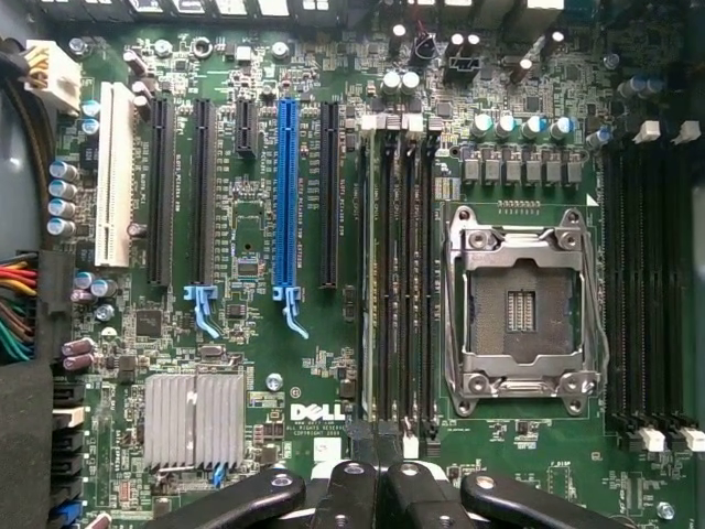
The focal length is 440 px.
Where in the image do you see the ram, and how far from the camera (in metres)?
(372, 276), 0.212 metres

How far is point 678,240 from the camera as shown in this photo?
221 mm

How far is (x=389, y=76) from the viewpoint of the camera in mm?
213

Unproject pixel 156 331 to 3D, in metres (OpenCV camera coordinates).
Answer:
(-0.096, 0.030, 0.212)

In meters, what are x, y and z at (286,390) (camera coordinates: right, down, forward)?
(-0.032, 0.060, 0.214)

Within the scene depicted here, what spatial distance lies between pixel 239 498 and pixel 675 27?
0.298 metres

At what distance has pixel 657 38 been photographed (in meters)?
0.228

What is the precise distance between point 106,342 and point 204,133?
0.113 metres

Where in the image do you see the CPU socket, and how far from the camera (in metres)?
(523, 309), 0.218 metres

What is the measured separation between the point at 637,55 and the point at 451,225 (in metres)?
0.137

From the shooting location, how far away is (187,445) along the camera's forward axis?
0.668 ft

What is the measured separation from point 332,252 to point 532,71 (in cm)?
14.2

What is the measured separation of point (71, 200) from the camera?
0.695 feet

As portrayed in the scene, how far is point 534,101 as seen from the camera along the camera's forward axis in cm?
22.4

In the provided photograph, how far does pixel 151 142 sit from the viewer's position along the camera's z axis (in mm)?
206

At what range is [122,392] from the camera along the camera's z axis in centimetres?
21.1
